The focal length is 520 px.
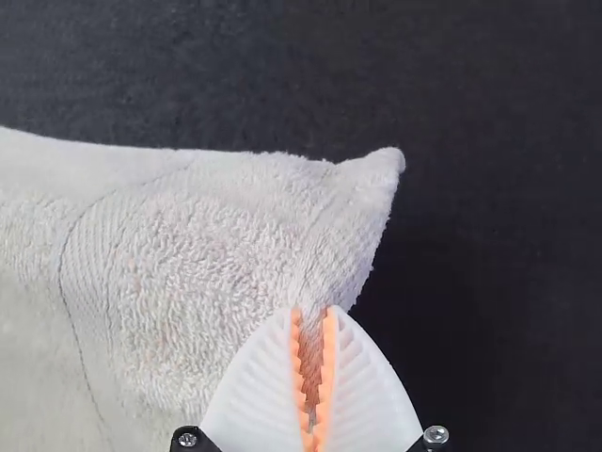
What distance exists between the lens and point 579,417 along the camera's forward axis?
173mm

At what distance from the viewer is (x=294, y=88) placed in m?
0.227

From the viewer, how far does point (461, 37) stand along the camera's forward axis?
8.63 inches

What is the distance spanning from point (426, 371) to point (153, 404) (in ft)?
0.351

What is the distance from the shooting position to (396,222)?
20.5 cm

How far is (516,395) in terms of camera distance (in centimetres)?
18.1

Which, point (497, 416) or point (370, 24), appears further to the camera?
point (370, 24)

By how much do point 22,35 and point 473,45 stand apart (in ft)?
0.947

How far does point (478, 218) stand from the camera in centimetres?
20.0

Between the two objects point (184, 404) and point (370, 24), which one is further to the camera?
point (370, 24)

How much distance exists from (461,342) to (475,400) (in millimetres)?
25

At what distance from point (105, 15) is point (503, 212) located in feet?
0.808

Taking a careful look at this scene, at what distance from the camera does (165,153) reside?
220 mm

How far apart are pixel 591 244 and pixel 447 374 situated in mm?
82

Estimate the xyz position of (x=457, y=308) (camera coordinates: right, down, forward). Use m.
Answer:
(0.058, 0.028, 0.193)

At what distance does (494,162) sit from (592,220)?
0.051 metres

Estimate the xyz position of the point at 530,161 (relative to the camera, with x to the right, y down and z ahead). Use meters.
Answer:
(0.095, -0.032, 0.201)

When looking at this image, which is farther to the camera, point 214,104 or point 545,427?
point 214,104

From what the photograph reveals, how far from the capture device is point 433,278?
0.649 ft

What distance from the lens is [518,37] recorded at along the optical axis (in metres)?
0.214

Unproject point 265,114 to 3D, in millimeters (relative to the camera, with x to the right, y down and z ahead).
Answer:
(-19, -55, 226)
